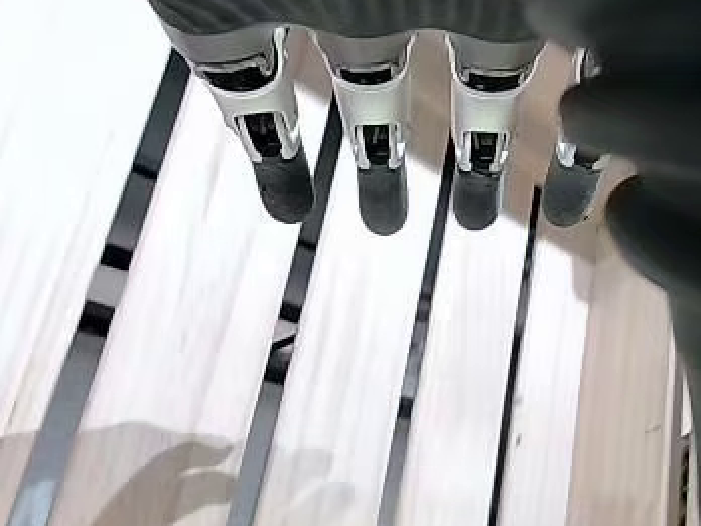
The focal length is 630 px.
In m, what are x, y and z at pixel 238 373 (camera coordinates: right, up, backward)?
(-0.052, -0.053, -0.304)

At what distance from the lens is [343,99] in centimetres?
15.9

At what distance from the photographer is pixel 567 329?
42.4 centimetres

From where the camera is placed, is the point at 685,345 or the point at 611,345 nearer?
the point at 685,345

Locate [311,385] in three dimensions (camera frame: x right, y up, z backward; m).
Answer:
(-0.020, -0.063, -0.323)

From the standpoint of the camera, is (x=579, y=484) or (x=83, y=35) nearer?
(x=83, y=35)

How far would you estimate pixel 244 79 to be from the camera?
0.447 ft

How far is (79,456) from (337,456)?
119 mm

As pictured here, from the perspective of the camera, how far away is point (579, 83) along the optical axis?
0.07m

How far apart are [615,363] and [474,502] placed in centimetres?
13.4

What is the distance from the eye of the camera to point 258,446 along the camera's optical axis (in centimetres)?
30.2

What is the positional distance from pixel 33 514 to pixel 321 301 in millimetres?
157

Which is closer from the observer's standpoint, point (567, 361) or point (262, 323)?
point (262, 323)

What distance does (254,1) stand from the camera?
92 mm

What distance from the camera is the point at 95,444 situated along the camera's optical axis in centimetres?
26.6

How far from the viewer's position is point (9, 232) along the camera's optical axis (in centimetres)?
27.0
